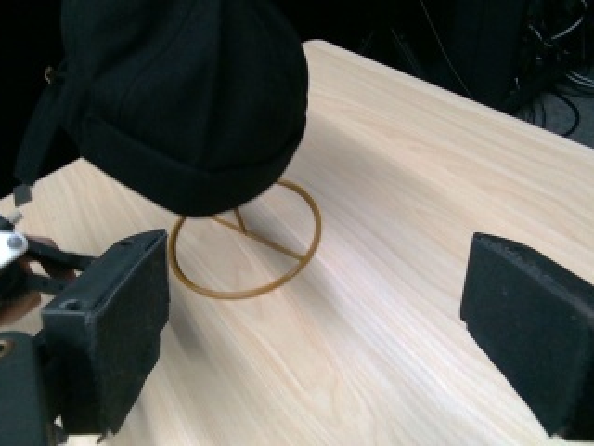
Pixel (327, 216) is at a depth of 0.41 m.
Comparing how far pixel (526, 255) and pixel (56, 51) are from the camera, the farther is pixel (56, 51).
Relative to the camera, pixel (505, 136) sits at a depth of 0.45 m.
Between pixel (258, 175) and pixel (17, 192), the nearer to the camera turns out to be pixel (258, 175).
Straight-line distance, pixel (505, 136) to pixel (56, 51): 1.04 m.
